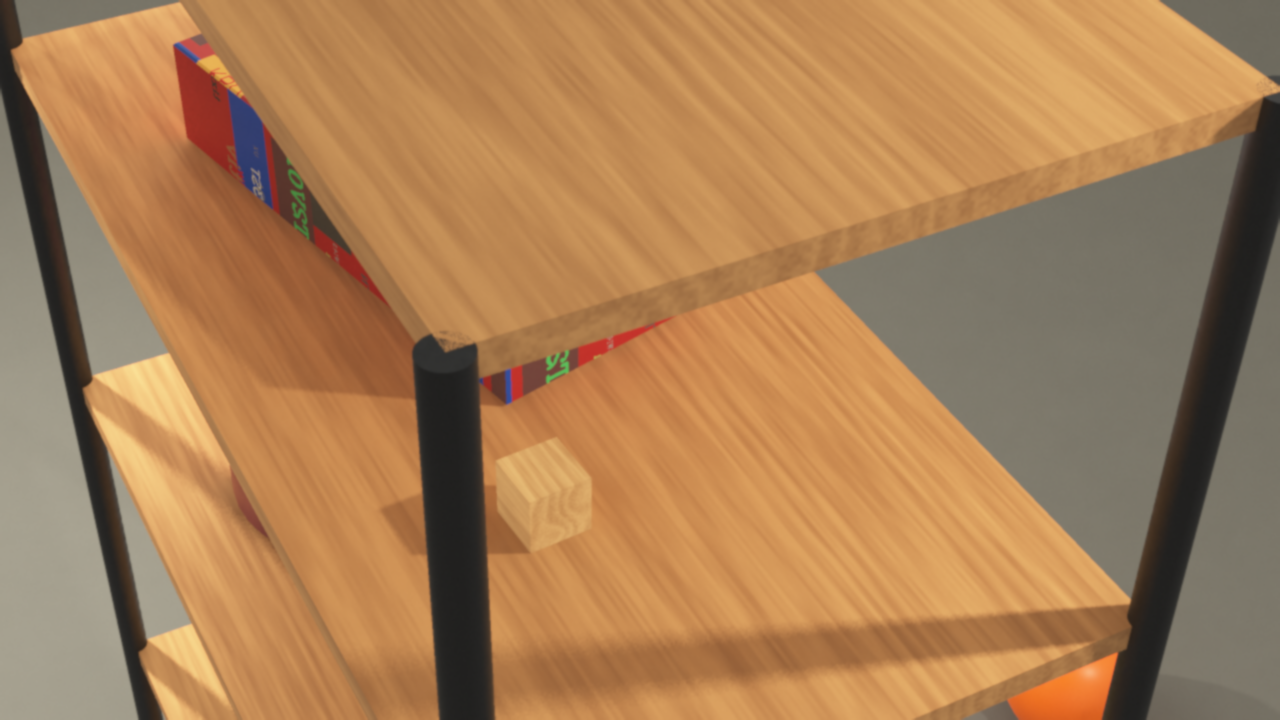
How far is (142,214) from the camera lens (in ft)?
2.245

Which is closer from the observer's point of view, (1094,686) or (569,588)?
(569,588)

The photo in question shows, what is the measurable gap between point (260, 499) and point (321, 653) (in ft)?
0.628

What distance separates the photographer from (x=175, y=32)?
2.543ft

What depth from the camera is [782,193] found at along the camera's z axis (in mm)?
409

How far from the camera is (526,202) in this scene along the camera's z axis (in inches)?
15.94

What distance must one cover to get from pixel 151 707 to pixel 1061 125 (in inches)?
27.54

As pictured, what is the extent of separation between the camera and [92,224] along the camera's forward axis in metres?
1.542

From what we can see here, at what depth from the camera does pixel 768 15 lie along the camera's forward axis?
462 mm

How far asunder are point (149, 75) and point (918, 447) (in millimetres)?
331

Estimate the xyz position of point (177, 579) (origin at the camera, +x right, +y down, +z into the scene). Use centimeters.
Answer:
(-17.9, 8.5, 78.5)

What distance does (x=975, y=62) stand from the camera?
448mm

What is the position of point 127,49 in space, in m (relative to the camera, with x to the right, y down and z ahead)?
(-0.193, -0.117, 0.765)

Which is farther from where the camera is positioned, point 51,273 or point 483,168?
point 51,273

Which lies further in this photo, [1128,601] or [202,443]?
[202,443]

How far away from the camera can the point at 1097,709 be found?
1120mm

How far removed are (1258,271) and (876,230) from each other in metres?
0.113
